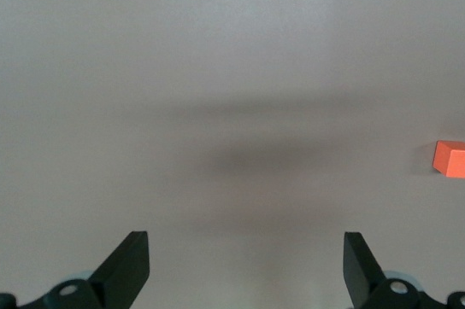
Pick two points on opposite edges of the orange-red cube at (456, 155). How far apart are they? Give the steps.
Physical size ≈ 6.1 cm
Opposite edges: (453, 177), (459, 142)
Apparent size = √((459 - 453)² + (177 - 142)²) = 36 px
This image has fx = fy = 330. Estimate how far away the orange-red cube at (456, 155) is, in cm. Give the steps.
Depth = focal length × physical size / apparent size = 330 × 6.1 / 36 = 55.9 cm
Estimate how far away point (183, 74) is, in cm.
55.0
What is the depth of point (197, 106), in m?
0.56
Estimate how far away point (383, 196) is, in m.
0.60
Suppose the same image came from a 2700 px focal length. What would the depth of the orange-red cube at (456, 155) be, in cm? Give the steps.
Depth = focal length × physical size / apparent size = 2700 × 6.1 / 36 = 457.5 cm
